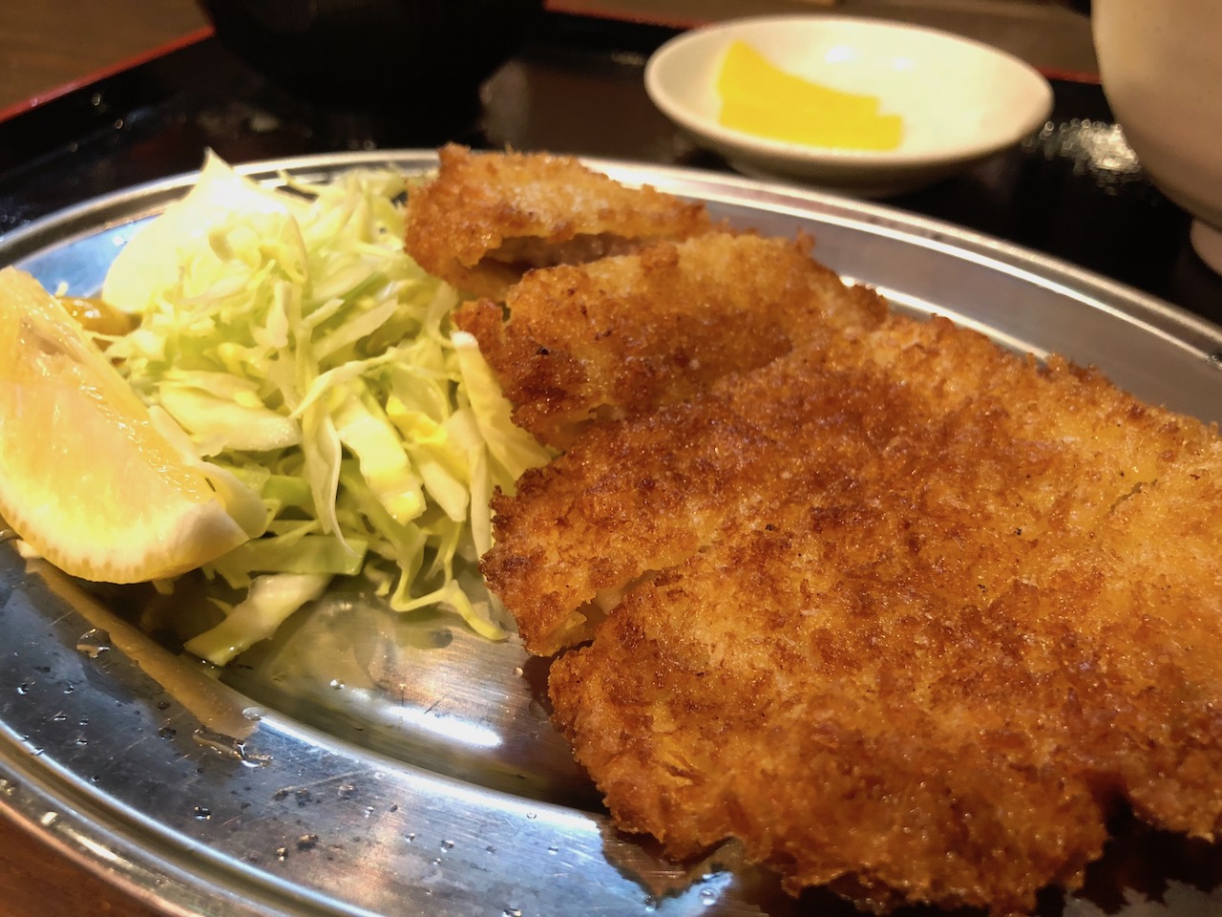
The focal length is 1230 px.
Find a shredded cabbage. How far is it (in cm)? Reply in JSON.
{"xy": [318, 394], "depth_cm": 20.7}
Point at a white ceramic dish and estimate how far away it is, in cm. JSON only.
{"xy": [858, 60], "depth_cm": 32.5}
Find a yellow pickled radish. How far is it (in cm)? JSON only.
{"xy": [798, 107], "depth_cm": 29.7}
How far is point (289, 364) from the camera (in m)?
0.211
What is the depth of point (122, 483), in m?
0.178
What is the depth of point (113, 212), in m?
0.244
